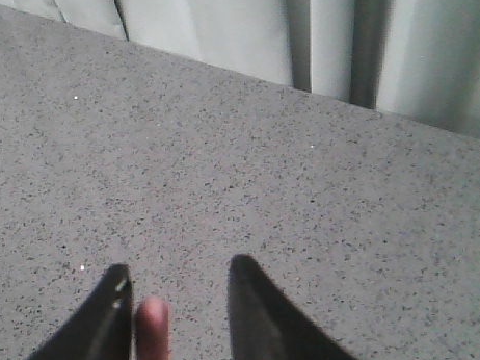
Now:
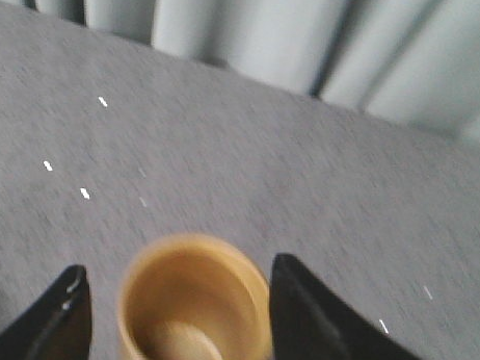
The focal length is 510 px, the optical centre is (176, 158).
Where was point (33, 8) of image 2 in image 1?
[310, 94]
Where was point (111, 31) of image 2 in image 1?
[424, 122]
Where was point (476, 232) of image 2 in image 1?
out of view
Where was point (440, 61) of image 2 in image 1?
out of view
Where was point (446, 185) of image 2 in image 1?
out of view
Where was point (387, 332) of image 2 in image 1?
out of view
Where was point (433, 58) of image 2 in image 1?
out of view
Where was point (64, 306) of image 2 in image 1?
on the gripper
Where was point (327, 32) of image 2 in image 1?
out of view
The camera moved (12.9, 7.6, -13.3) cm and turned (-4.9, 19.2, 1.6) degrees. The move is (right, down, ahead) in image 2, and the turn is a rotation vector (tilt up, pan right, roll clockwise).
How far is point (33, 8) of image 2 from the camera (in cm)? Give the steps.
Same point in image 1: (310, 94)
Lens distortion: small
With the camera's turn undone = (310, 94) rotated by (4.9, -19.2, -1.6) degrees = (134, 50)
Shift in x = 134 - 33 = 101 px
Pixels from centre = 134 - 176 = -42 px
Depth = (focal length * move right - pixels from centre * move ahead) / shift = (510 * 12.9 - (-42) * (-13.3)) / 101 = (6579 - 558.6) / 101 = 6020.4 / 101 = 59.6 cm
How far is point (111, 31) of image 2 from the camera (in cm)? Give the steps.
Same point in image 1: (424, 122)
Lens distortion: small
With the camera's turn undone = (424, 122) rotated by (4.9, -19.2, -1.6) degrees = (236, 79)
Shift in x = 236 - 111 = 125 px
Pixels from centre = 236 - 176 = 60 px
Depth = (focal length * move right - pixels from centre * move ahead) / shift = (510 * 12.9 - 60 * (-13.3)) / 125 = (6579 - (-798)) / 125 = 7377 / 125 = 59.0 cm
